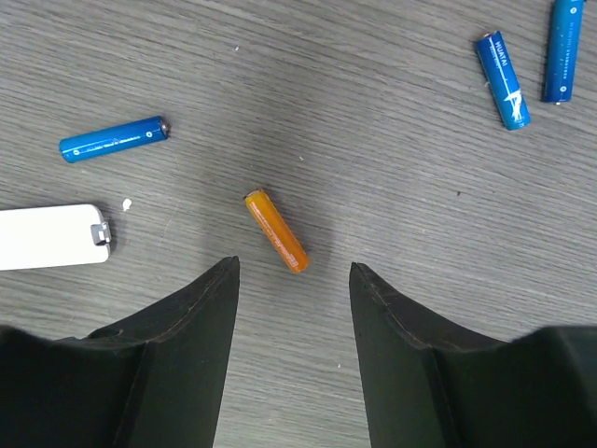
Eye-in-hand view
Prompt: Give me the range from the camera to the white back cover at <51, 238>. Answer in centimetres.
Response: approximately 16.0 centimetres

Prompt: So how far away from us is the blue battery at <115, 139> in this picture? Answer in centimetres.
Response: approximately 14.7 centimetres

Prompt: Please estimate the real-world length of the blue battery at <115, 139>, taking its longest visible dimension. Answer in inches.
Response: approximately 1.7 inches

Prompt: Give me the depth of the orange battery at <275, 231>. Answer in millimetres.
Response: approximately 162 millimetres

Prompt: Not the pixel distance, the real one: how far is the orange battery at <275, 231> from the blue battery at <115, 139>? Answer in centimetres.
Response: approximately 7.6 centimetres

